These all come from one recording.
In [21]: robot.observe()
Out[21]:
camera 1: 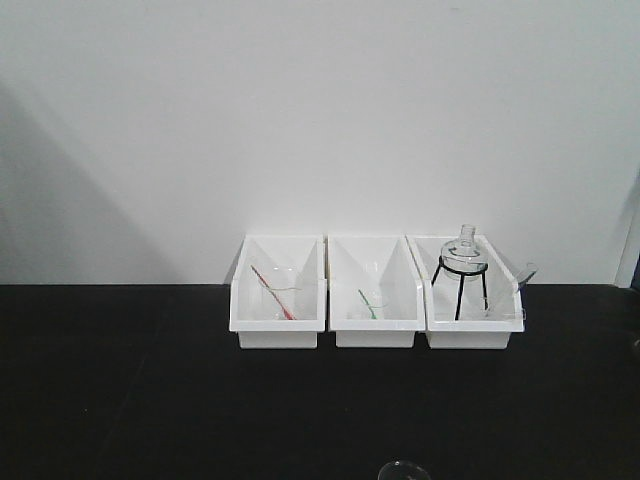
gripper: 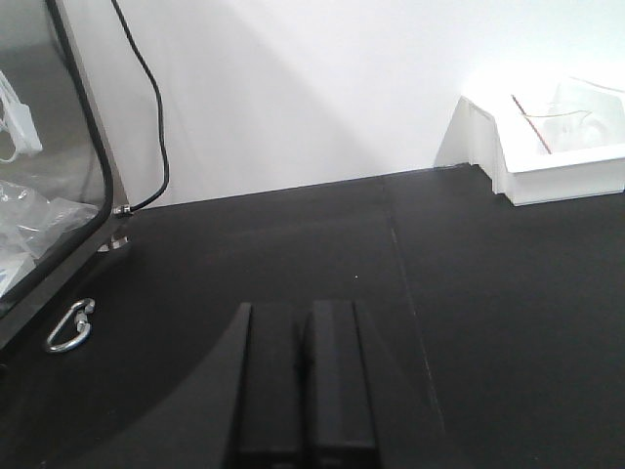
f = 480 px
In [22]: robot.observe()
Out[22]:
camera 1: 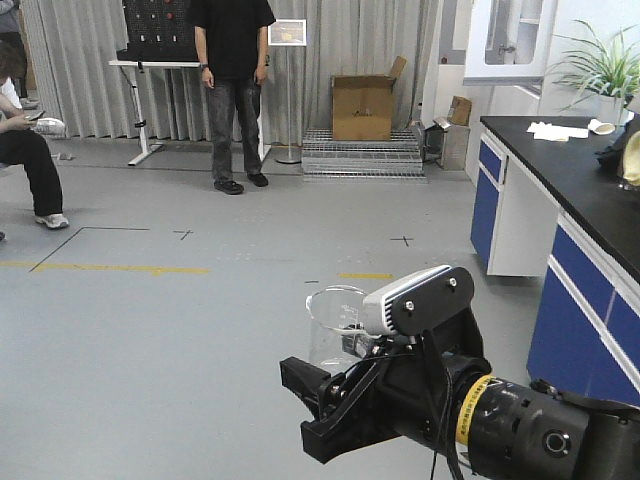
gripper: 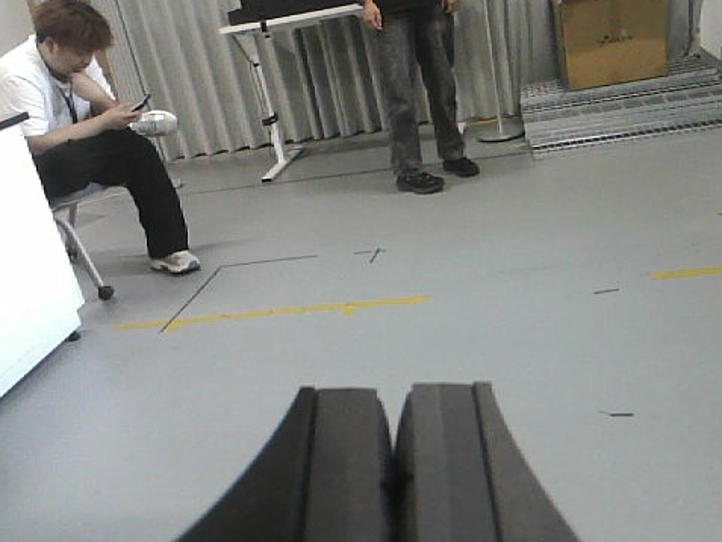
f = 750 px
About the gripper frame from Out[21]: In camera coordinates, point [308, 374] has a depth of 0.09 metres.
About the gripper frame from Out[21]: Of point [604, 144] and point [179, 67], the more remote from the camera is point [179, 67].
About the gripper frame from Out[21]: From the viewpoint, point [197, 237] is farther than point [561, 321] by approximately 0.31 metres.
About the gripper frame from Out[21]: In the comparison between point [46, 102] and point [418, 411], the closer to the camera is point [418, 411].
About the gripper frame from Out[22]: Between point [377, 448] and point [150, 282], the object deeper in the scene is point [150, 282].
